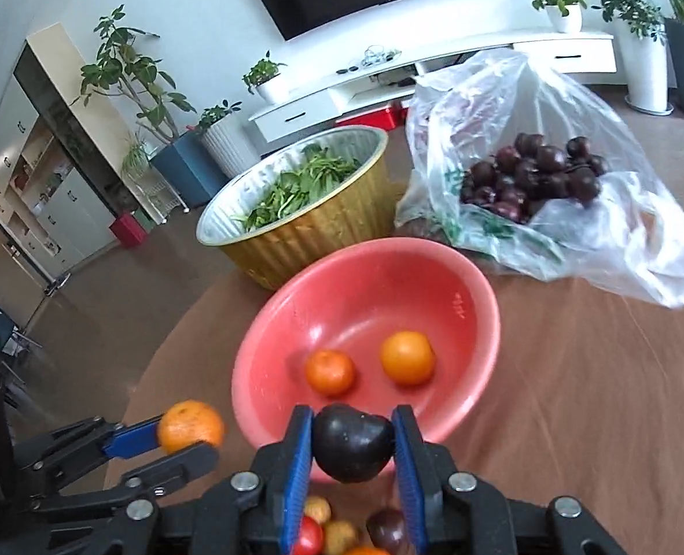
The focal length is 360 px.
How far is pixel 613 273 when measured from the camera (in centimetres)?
18.7

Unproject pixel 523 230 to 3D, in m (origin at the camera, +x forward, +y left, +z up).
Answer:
(0.247, -0.138, 0.040)

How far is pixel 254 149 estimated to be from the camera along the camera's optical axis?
2260 millimetres

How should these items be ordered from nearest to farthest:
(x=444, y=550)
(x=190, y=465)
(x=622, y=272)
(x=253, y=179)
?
(x=444, y=550)
(x=190, y=465)
(x=622, y=272)
(x=253, y=179)

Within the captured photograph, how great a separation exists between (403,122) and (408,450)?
2132 mm

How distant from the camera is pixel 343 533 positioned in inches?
6.70

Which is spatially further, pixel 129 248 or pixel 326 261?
pixel 129 248

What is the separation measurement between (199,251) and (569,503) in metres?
2.090

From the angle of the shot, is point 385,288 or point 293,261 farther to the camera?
point 293,261

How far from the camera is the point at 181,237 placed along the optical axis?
7.441 feet

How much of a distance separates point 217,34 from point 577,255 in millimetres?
2410

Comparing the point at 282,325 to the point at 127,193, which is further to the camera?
the point at 127,193

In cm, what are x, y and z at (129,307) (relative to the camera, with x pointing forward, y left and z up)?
(193.2, 132.8, -14.9)

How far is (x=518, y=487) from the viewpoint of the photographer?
0.544 feet

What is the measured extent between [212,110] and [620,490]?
2442 mm

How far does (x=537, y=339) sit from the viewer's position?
9.13 inches

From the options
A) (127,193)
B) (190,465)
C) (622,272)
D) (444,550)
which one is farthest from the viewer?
(127,193)

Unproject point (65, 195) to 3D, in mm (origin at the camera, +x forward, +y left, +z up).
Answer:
(2824, 2879, 984)

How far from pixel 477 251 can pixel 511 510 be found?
228 millimetres

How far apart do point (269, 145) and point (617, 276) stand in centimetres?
242.8

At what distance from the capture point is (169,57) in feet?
6.229

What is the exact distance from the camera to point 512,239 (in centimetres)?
25.1

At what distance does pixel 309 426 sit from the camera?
0.104m
